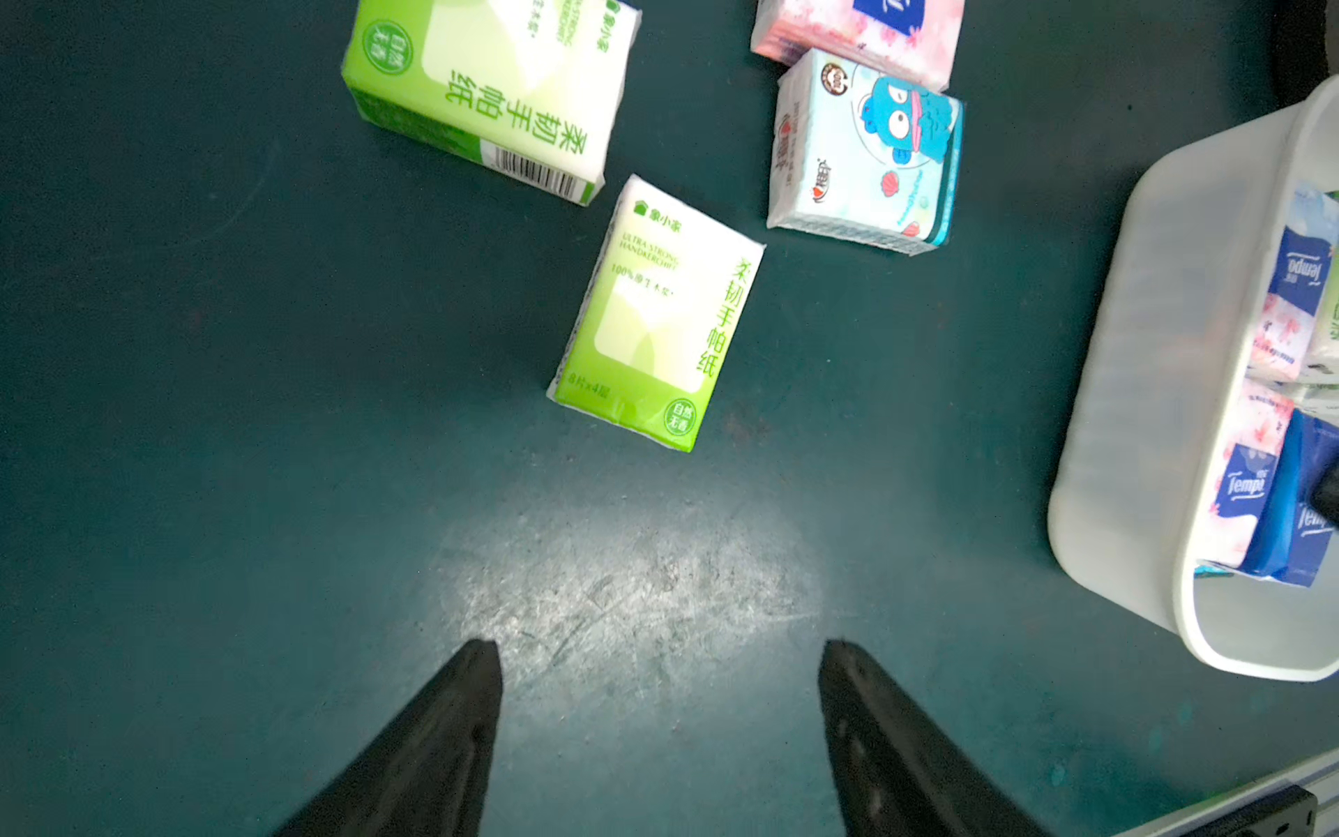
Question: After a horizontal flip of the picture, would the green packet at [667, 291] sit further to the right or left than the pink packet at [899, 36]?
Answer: right

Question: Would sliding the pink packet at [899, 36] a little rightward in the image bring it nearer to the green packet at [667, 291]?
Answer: no

